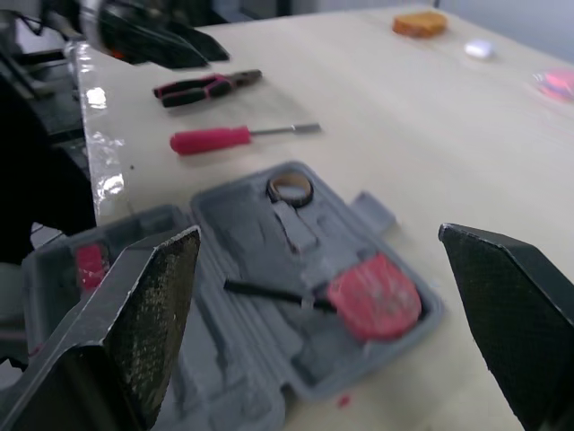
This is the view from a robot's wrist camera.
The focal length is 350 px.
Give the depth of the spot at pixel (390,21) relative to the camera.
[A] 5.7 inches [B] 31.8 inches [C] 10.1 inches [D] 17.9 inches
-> [B]
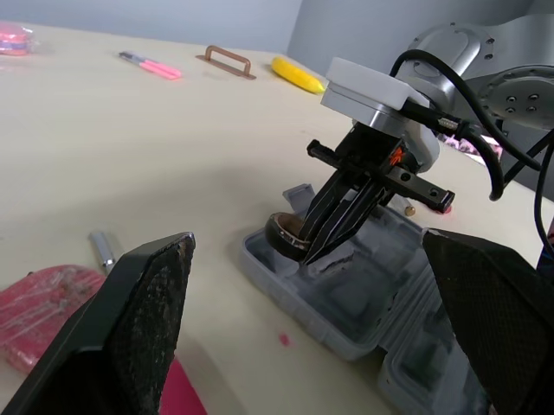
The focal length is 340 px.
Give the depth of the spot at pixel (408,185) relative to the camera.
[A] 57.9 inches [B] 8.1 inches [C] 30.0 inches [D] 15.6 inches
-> [B]
